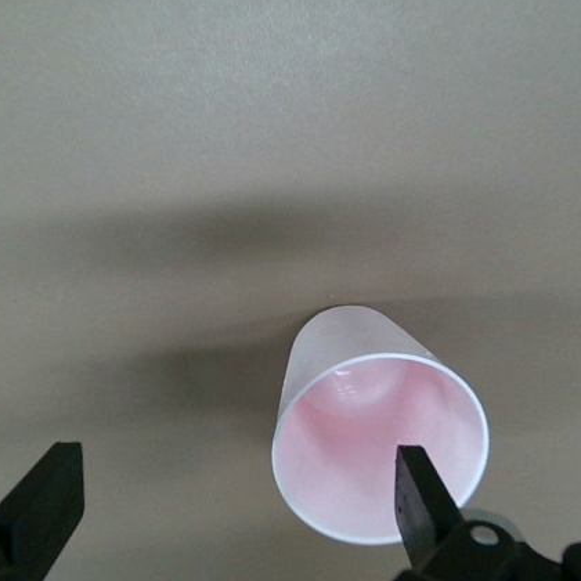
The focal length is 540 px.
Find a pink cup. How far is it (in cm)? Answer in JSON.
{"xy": [368, 393], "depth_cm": 26.1}
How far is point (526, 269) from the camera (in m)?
0.25
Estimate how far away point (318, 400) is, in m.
0.26
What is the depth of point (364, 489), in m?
0.22
